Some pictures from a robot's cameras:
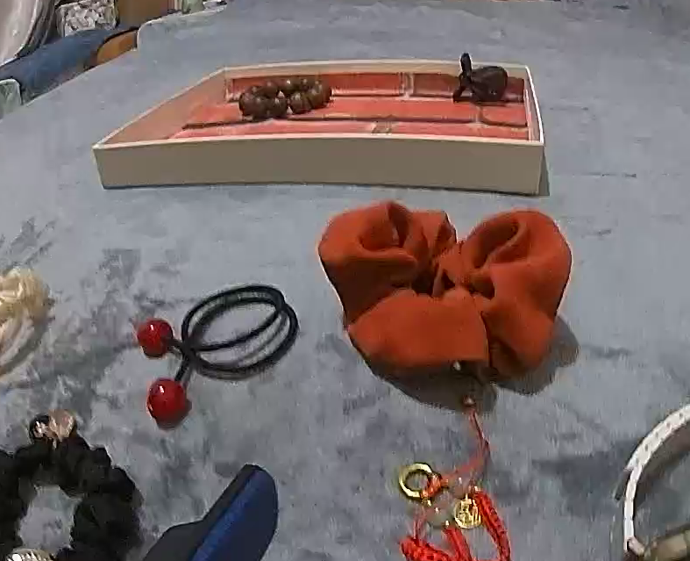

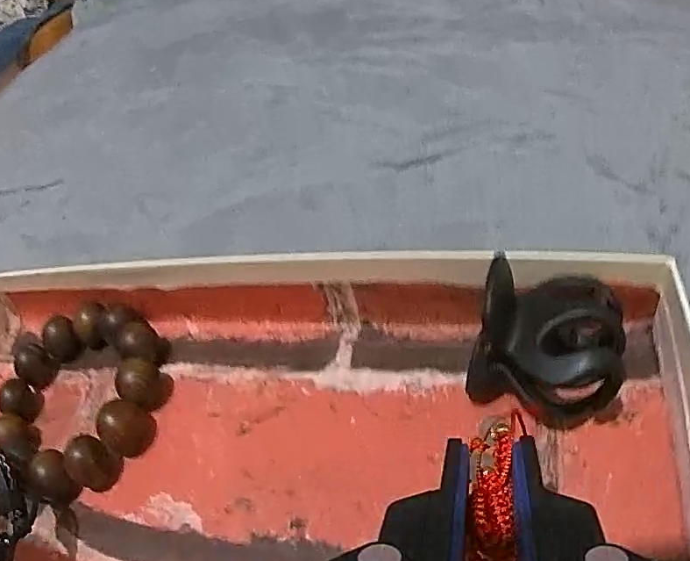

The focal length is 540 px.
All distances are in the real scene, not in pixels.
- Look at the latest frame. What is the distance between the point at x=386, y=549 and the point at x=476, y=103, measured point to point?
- about 296 mm
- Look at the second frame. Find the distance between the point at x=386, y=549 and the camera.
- about 73 mm
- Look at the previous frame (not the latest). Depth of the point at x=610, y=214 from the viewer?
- about 295 mm
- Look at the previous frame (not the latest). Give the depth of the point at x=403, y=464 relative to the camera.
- about 174 mm
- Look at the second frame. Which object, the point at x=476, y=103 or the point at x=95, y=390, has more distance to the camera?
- the point at x=476, y=103
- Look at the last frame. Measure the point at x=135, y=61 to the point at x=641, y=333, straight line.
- about 578 mm
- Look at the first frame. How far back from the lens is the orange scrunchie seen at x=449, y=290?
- about 194 mm
